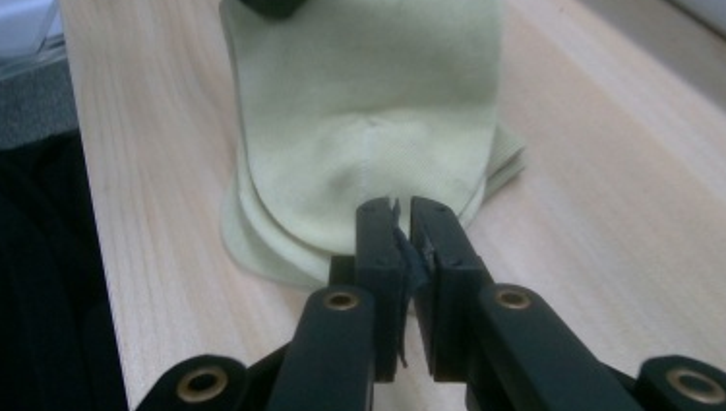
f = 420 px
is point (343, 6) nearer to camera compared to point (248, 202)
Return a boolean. true
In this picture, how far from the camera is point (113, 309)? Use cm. 12.8 centimeters
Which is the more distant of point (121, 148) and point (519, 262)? point (121, 148)
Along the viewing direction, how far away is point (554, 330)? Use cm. 6.1 centimeters
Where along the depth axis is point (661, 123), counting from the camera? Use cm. 15.5 centimeters
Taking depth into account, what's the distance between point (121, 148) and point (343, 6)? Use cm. 11.1 centimeters
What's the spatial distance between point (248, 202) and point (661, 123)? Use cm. 15.0 centimeters
